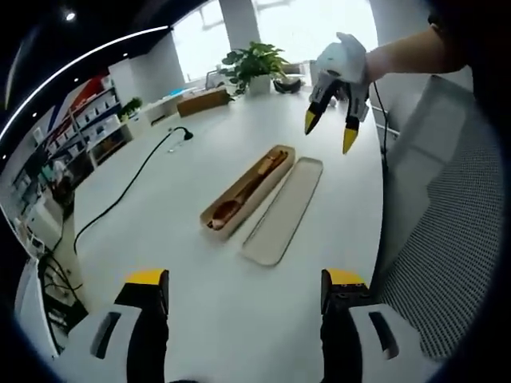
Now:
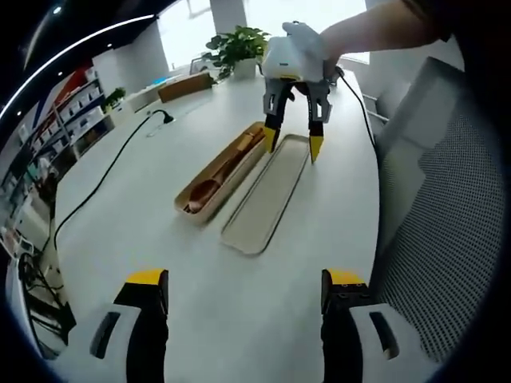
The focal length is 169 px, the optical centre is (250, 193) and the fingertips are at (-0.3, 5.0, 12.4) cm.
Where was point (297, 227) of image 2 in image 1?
[309, 241]
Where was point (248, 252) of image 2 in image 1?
[265, 263]
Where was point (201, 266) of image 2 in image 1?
[222, 275]
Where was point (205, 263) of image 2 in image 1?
[226, 273]
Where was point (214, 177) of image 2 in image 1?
[236, 198]
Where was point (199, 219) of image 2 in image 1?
[221, 235]
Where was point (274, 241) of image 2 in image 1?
[288, 253]
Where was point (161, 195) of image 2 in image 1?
[185, 211]
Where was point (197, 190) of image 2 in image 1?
[221, 209]
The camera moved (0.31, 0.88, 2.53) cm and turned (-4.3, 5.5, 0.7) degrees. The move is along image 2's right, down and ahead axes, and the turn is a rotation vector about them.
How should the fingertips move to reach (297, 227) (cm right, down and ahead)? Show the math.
Same point in image 1: (309, 241)
Lens distortion: small
Corrected for the turn = (309, 241) rotated by (4.3, -5.5, -0.7) degrees = (291, 226)
Parallax in x = 291 - 297 = -6 px, too small to triangulate
Depth by eye: about 18.8 cm
Right of the camera: about 5.5 cm
Down from the camera: about 4.0 cm
From the fingertips = (right, down, depth) - fingertips = (5.5, 4.0, 18.8) - (-0.3, 5.0, 12.4) = (5.8, -1.0, 6.4) cm
Between the fingers? no
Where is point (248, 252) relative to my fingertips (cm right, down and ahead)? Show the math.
Same point in image 1: (265, 263)
Lens distortion: small
Corrected for the turn = (265, 263) rotated by (4.3, -5.5, -0.7) degrees = (249, 248)
Parallax in y = 248 - 252 = -4 px, too small to triangulate
Depth by eye: about 17.5 cm
Right of the camera: about -0.2 cm
Down from the camera: about 6.4 cm
From the fingertips = (right, down, depth) - fingertips = (-0.2, 6.4, 17.5) - (-0.3, 5.0, 12.4) = (0.1, 1.4, 5.1) cm
Between the fingers? no
